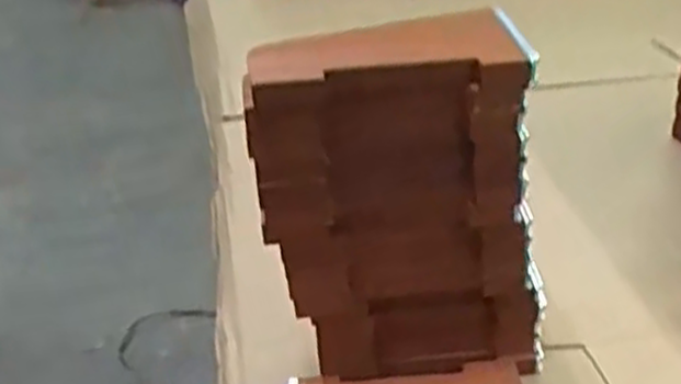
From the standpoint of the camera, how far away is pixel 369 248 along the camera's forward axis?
1.729 ft

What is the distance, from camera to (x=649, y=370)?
0.598 metres

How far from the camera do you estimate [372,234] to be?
516 mm

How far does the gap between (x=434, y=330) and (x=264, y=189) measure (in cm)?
17.3

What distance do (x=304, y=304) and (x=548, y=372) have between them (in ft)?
0.612

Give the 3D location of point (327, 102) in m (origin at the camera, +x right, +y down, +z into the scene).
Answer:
(-0.006, -0.045, 0.450)

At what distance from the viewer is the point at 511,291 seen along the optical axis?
566 mm

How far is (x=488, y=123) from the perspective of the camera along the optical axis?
1.584 feet

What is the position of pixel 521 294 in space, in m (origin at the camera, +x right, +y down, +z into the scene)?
(0.120, 0.068, 0.567)

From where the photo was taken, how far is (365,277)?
0.546m

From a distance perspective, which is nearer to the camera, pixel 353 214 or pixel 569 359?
pixel 353 214

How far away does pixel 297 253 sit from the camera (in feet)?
1.720

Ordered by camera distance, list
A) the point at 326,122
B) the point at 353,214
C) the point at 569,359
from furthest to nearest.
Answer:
the point at 569,359 > the point at 353,214 > the point at 326,122

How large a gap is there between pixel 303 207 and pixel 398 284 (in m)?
0.096

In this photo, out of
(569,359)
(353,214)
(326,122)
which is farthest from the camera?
(569,359)

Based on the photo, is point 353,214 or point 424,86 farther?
point 353,214

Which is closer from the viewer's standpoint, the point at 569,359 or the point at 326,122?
the point at 326,122

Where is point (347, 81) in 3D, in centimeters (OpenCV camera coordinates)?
(0.4, -5.5, 44.6)

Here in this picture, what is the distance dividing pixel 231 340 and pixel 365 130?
0.262 metres

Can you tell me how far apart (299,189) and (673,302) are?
1.187 ft

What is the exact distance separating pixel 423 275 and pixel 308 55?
15.8 centimetres

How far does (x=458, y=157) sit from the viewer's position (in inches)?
19.38

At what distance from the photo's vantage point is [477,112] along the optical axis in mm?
477
